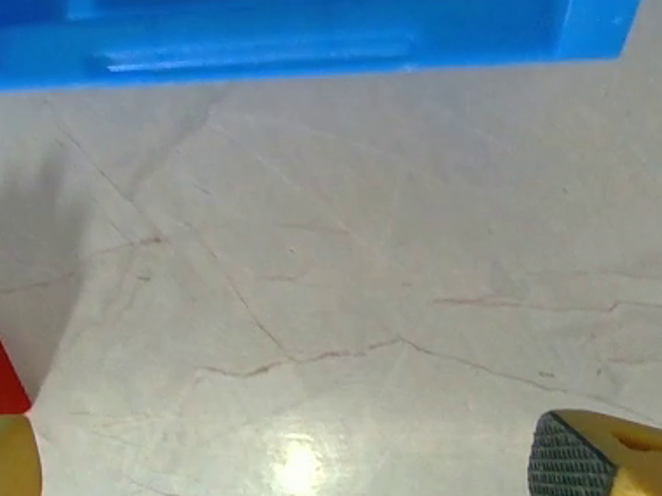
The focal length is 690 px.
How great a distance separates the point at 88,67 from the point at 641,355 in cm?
16.7

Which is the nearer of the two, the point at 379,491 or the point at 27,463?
the point at 27,463

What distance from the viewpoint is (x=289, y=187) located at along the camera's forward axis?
207mm

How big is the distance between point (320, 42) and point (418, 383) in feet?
0.383

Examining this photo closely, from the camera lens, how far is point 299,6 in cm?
13.9

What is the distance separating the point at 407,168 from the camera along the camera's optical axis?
7.87 inches

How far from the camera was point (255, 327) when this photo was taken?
221 millimetres

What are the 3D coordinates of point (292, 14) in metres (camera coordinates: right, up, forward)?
(-0.008, 0.049, 0.139)

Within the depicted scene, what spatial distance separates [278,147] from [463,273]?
0.066 meters

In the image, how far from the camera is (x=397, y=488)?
0.741ft

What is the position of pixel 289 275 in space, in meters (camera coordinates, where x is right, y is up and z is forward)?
(-0.013, -0.008, 0.214)

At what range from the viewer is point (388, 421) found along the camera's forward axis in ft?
0.724

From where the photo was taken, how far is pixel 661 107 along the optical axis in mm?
184

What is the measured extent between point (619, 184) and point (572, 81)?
0.031 meters

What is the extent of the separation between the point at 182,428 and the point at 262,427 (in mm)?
29

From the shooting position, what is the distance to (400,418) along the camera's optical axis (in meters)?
0.220

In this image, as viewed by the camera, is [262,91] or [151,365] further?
[151,365]

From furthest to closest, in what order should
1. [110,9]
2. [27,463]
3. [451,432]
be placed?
[451,432], [110,9], [27,463]

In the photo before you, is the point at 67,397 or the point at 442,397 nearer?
the point at 442,397

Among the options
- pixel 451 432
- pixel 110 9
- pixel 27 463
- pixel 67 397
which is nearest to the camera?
pixel 27 463

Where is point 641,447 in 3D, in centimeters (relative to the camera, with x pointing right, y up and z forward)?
(3.6, -2.3, 8.4)

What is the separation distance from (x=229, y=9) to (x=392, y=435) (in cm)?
14.1

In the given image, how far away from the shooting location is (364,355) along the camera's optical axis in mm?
217
